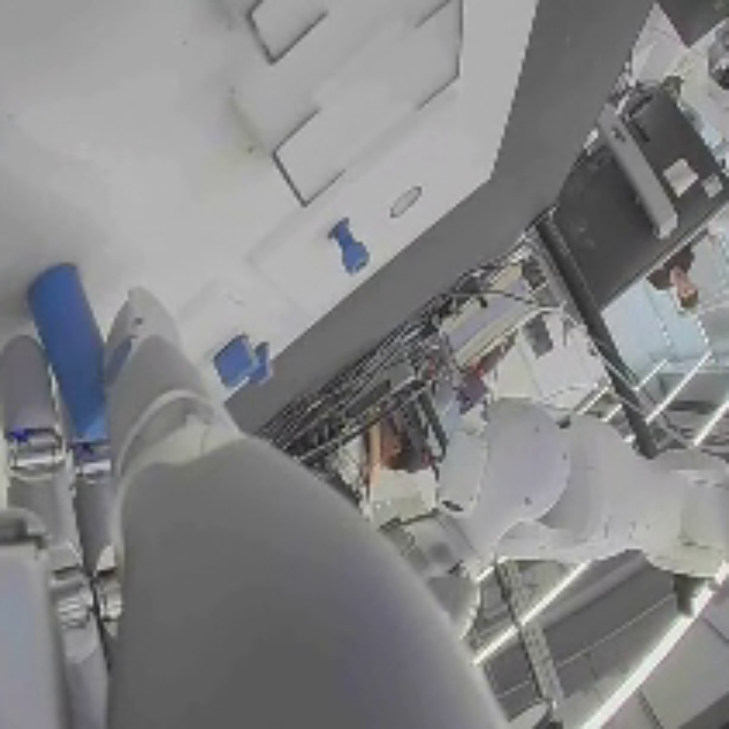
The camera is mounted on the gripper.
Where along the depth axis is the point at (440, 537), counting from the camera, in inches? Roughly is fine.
Depth: 15 in.

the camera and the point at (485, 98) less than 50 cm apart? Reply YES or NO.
YES

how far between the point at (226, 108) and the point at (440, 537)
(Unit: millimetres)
Roughly 326 mm.

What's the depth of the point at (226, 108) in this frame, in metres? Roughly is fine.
I'd say 0.13 m.

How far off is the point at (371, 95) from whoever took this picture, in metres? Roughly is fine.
Roughly 0.14 m from the viewpoint.

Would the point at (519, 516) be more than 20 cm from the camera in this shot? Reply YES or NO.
YES

